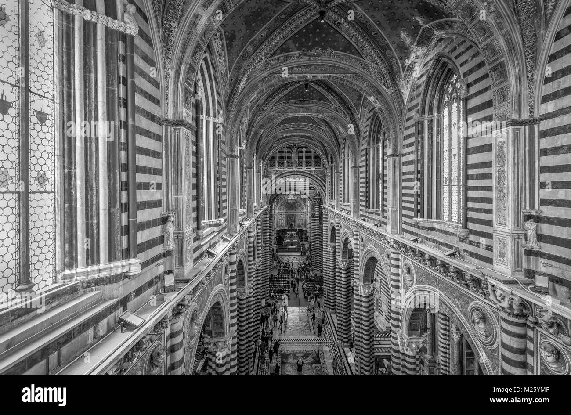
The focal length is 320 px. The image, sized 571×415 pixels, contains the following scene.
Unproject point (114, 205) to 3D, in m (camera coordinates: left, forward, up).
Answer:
(2.70, 5.13, 0.03)

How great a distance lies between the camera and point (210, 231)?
11500 millimetres

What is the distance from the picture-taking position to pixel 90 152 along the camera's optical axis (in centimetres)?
484

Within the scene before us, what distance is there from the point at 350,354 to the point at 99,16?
2384cm

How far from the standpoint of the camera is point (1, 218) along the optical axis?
3643mm

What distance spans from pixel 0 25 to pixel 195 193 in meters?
6.64

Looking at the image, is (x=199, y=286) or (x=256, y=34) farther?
(x=256, y=34)

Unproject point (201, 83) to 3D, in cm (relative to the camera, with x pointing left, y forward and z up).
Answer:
(281, 1086, 417)

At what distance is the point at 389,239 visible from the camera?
1503 cm

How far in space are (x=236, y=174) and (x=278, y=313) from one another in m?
19.4

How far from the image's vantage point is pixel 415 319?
13906 millimetres

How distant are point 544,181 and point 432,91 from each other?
238 inches

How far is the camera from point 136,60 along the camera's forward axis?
5.84 meters

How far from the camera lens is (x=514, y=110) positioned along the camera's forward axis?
7.38 m

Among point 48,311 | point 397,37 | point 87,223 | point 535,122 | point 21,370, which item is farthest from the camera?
point 397,37

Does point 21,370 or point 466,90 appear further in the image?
point 466,90

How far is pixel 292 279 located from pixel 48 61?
3758 cm

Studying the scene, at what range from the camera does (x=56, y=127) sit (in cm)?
452

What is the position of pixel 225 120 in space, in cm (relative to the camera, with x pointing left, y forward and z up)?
(256, 1395, 377)

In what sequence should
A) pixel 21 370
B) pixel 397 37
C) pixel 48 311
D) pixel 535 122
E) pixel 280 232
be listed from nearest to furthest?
1. pixel 21 370
2. pixel 48 311
3. pixel 535 122
4. pixel 397 37
5. pixel 280 232

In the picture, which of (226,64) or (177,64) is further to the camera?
(226,64)

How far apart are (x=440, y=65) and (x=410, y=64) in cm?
164

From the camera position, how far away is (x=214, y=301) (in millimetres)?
11281
